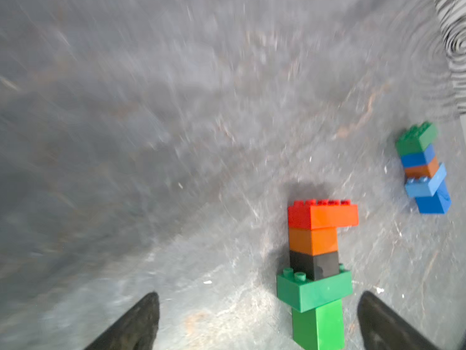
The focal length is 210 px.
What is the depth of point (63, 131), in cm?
12.7
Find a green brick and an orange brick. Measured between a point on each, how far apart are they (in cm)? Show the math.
Green brick: pixel (318, 327), depth ≈ 17.1 cm
Orange brick: pixel (310, 241), depth ≈ 17.9 cm
Offset across the image ≈ 6.3 cm
Depth offset = 17.9 - 17.1 = 0.8 cm
Total distance = sqrt(offset across the image^2 + depth offset^2) = sqrt(6.3^2 + 0.8^2) = 6.4 cm
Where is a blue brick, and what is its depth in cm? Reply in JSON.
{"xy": [432, 205], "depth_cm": 31.9}
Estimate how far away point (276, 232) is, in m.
0.197
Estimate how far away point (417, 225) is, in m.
0.329
